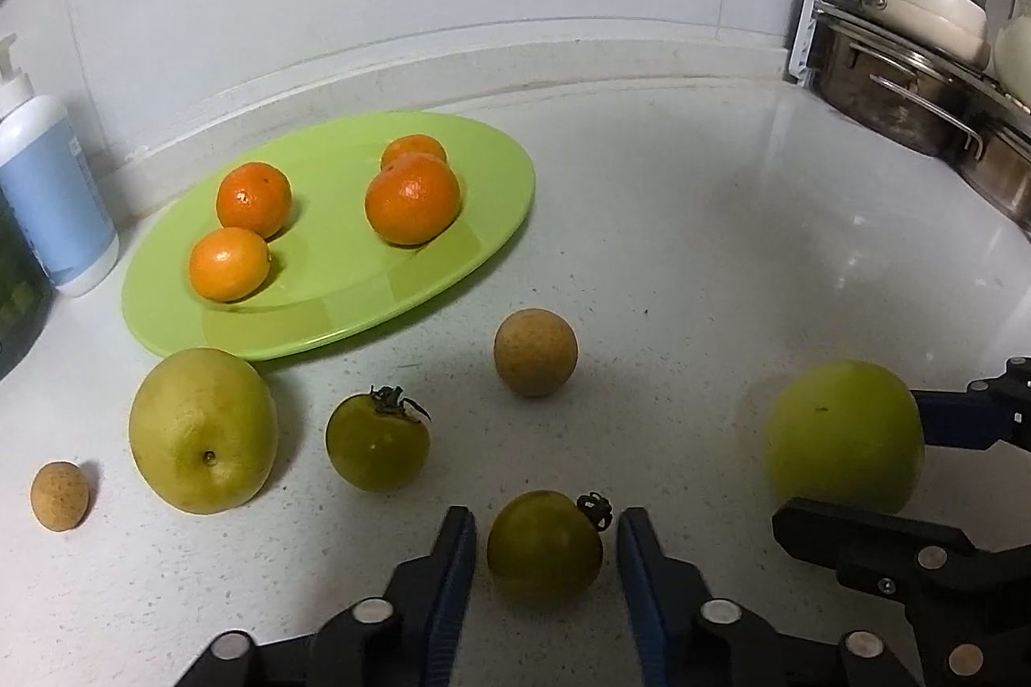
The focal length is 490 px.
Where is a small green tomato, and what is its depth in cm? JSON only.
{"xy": [546, 546], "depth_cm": 10.8}
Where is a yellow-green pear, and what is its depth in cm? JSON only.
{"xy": [204, 441], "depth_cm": 10.8}
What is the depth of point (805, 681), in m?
0.061
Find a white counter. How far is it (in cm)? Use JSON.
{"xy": [711, 255], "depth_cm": 21.7}
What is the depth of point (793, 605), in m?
0.120
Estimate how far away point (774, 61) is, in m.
0.456
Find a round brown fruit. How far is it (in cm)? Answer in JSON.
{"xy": [536, 352], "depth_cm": 14.7}
